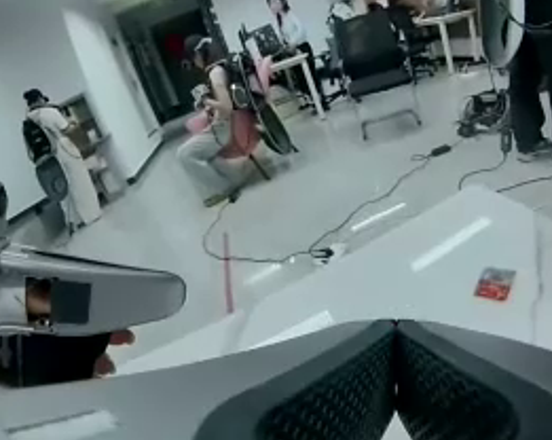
So is point (182, 26) further from the camera than 300 centimetres, would you say? Return a boolean.
=> True
What's the depth of point (210, 354) in this frame?
=> 67 centimetres
Need depth of point (379, 34) from the camera.
=> 228 centimetres
I want to know how far point (130, 72) is from the camera.
=> 557 centimetres
How far apart are point (161, 94) and point (210, 354) in real space, point to point?
=> 608 centimetres
